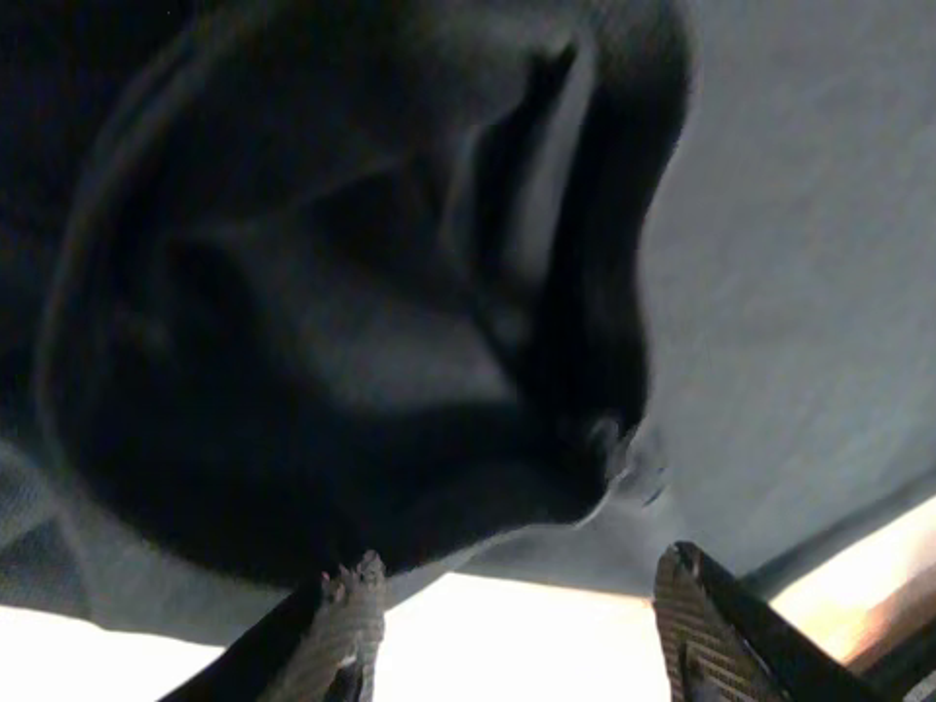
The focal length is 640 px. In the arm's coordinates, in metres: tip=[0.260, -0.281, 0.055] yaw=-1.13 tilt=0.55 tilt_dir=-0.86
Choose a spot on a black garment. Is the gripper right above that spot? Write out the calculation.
Black garment: at (342, 361)
Spot straight below the gripper: (381, 426)
Gap right in the image ~ -0.008 m
Gap up in the image ~ 0.017 m
Image right, in the arm's axes = (cos(yaw), sin(yaw)) = (cos(-1.13), sin(-1.13)) = (0.427, -0.904)
Image up, in the arm's axes = (-sin(yaw), cos(yaw)) = (0.904, 0.427)
Move = gap right * image right + gap up * image up = -0.008 * (0.427, -0.904) + 0.017 * (0.904, 0.427) = (0.012, 0.014) m
Target = tip + move = (0.260, -0.281) + (0.012, 0.014) = (0.272, -0.267) m
Distance to move = sqrt(0.012**2 + 0.014**2) = 0.018 m
Lined up (within 0.02 m)? 0.018 < 0.02, so yes
